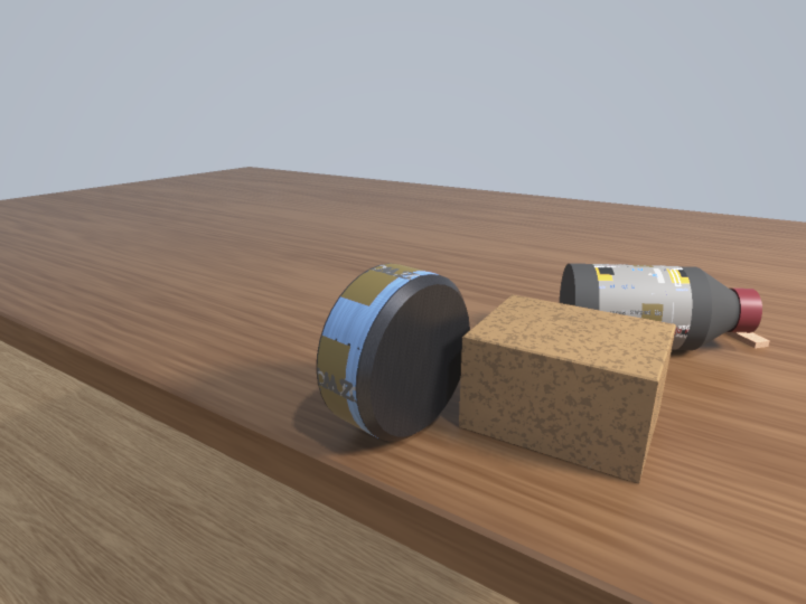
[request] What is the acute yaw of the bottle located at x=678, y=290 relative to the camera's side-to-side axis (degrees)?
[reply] 6°
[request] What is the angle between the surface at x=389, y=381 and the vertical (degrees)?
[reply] 0°
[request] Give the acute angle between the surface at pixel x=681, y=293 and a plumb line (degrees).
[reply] 40°
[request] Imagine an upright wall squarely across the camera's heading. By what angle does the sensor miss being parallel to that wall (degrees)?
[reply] 21°
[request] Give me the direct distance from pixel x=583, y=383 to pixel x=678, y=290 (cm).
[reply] 14.6 cm
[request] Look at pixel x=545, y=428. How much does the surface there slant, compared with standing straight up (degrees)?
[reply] 0°
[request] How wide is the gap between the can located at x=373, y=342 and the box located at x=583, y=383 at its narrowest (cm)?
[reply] 0.6 cm
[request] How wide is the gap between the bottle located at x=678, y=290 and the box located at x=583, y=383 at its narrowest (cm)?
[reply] 4.1 cm
